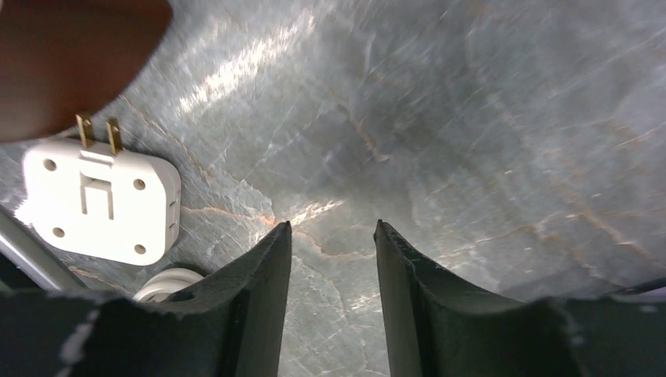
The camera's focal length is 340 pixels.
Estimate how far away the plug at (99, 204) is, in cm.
16.9
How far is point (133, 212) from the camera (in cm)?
15.8
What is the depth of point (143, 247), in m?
0.171
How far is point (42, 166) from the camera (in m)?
0.151
